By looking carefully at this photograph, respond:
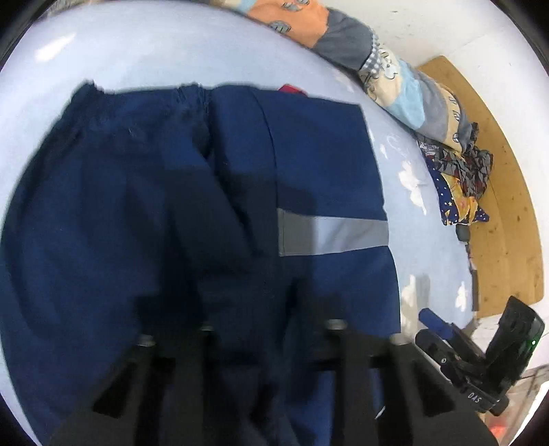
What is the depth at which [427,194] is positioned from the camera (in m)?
0.456

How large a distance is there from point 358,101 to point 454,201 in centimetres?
44.4

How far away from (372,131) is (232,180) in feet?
1.229

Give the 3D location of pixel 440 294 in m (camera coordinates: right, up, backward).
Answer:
(0.378, -0.146, -0.352)

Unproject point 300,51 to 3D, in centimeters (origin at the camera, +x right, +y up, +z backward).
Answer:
(5.9, 39.8, -34.3)

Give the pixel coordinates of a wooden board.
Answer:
(507, 205)

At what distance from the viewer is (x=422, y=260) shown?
0.321 meters

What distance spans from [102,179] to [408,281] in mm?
376

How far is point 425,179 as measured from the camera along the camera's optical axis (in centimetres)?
49.1

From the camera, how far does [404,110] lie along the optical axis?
1.533ft

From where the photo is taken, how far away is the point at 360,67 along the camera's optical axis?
37.3 centimetres

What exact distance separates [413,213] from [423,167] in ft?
1.014

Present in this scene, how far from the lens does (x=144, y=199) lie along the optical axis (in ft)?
0.345

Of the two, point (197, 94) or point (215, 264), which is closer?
point (215, 264)

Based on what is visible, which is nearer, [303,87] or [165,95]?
[165,95]

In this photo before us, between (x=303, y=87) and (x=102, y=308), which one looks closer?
(x=102, y=308)

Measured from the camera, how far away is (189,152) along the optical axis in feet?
0.398

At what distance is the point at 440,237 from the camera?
1.423 ft
